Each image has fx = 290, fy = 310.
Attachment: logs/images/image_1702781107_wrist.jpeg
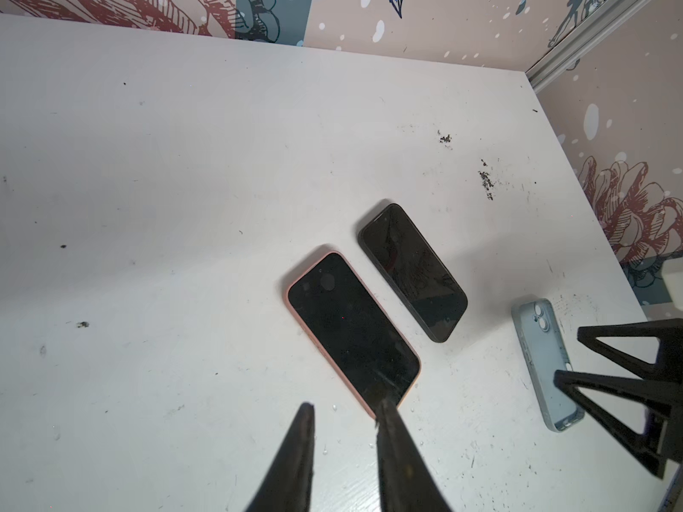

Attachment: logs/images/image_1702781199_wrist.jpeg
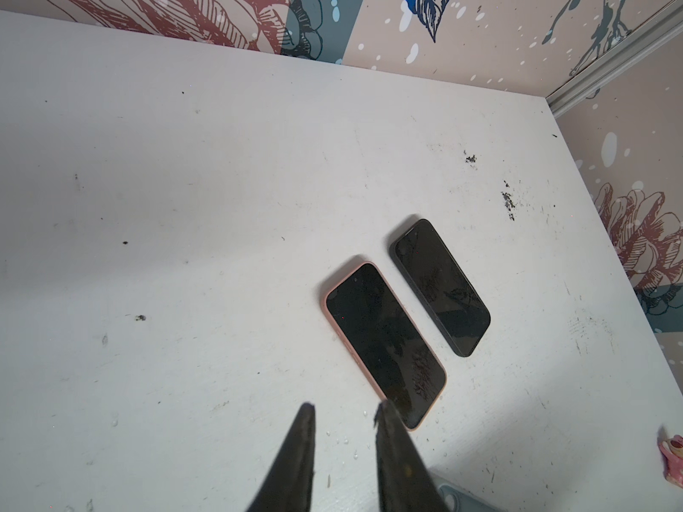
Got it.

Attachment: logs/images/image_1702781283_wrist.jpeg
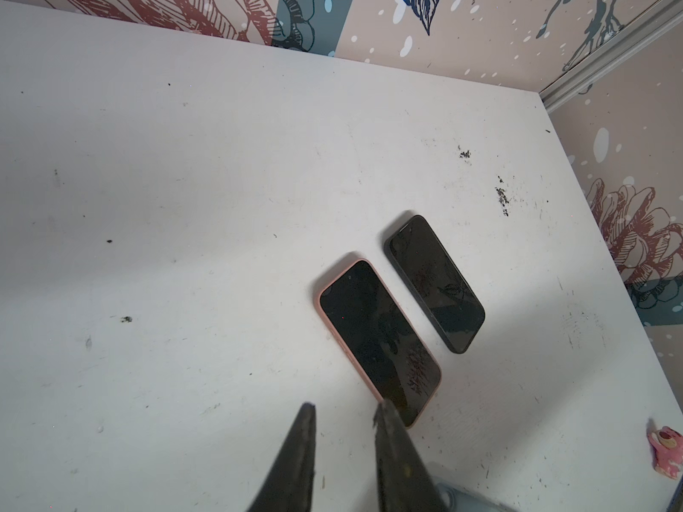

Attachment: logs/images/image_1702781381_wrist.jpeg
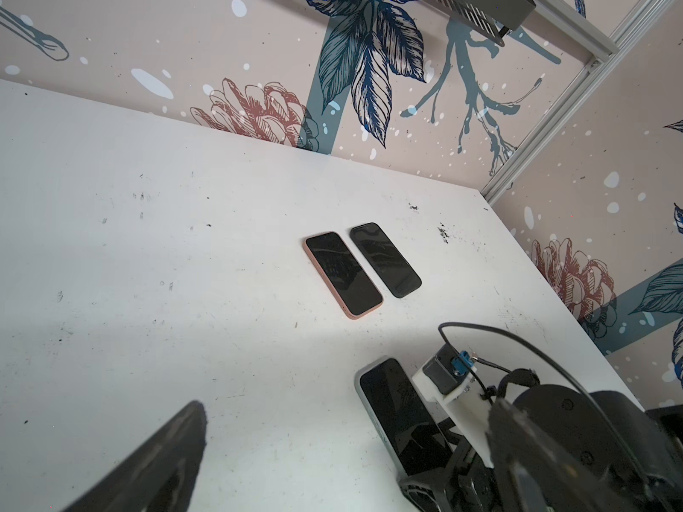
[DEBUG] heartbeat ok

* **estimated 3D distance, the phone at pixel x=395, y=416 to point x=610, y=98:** 83.9 cm
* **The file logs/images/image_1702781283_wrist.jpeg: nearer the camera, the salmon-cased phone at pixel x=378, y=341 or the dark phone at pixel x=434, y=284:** the salmon-cased phone
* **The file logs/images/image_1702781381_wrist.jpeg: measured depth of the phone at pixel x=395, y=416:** 35.0 cm
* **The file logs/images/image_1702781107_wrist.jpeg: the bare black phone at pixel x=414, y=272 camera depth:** 32.8 cm
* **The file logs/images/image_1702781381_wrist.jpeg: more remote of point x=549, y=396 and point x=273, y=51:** point x=273, y=51
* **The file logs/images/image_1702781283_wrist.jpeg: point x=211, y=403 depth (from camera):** 21.9 cm
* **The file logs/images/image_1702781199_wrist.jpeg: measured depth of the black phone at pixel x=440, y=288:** 33.7 cm
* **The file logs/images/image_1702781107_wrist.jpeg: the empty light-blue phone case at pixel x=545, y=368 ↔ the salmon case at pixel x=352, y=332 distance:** 29.0 cm
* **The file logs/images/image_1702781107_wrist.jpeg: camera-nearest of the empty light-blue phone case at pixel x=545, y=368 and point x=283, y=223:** point x=283, y=223
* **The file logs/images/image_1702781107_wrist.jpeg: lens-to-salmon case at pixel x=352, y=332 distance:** 27.6 cm
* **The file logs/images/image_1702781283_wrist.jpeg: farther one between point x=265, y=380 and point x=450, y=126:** point x=450, y=126
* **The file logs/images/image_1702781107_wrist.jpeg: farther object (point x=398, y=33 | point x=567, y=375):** point x=398, y=33
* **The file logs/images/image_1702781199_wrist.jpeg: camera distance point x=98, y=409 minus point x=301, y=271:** -8.5 cm
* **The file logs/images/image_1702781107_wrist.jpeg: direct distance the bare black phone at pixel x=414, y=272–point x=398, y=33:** 34.2 cm
